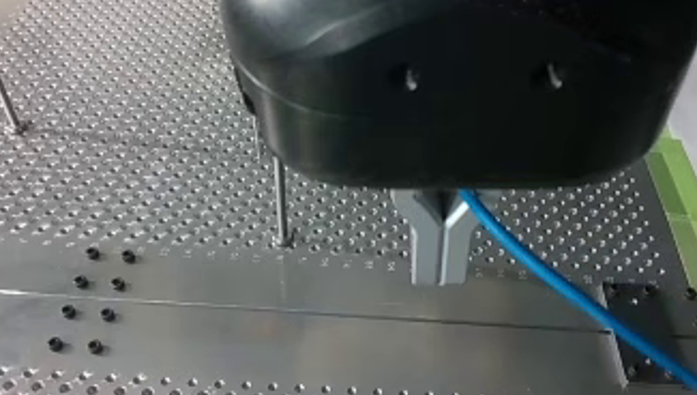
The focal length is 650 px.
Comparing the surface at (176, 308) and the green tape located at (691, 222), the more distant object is the green tape located at (691, 222).
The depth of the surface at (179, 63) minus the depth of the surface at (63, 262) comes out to 207 mm.
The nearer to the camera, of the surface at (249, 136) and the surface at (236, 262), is the surface at (236, 262).
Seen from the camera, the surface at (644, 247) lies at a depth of 613 mm.
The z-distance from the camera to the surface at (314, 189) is 644 mm.
